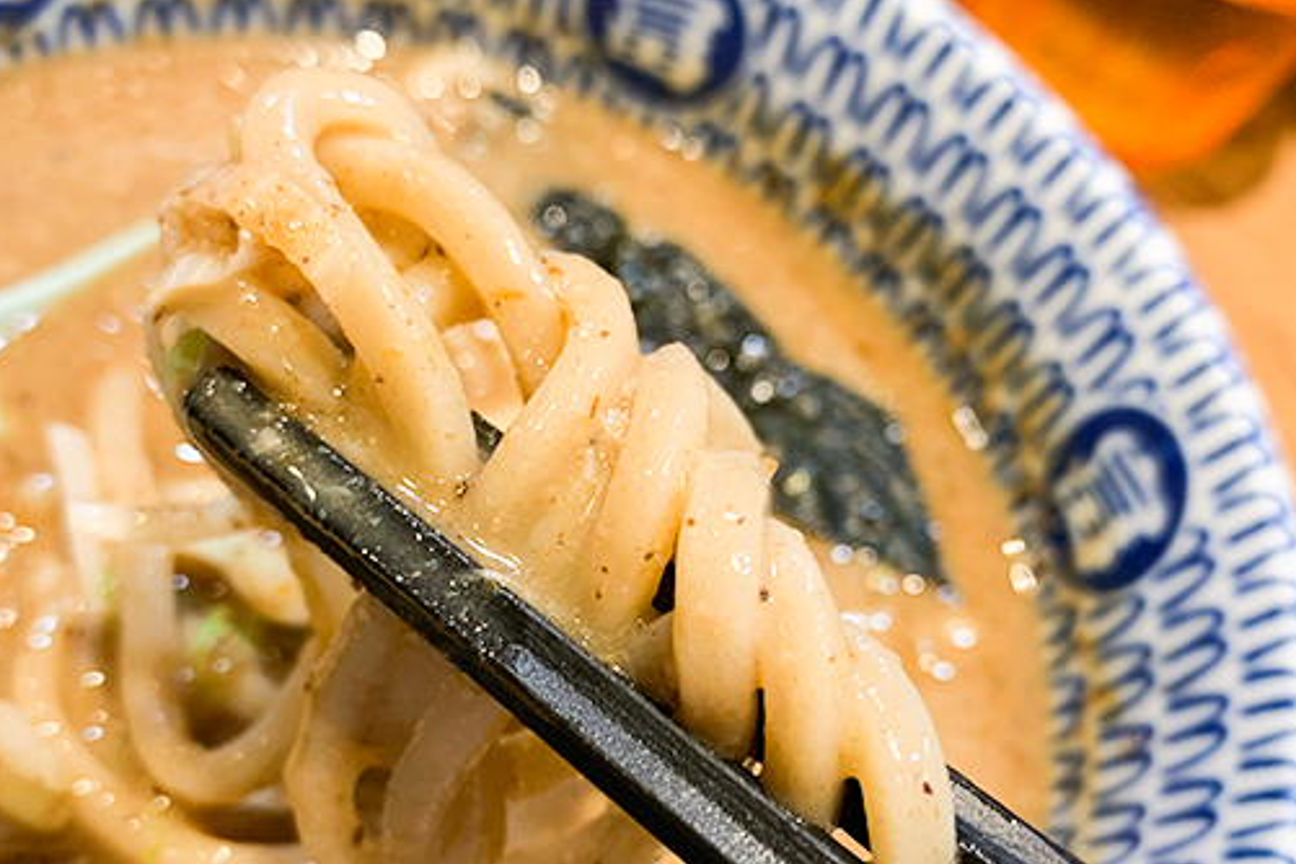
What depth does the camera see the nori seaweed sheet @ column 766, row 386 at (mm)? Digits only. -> 216
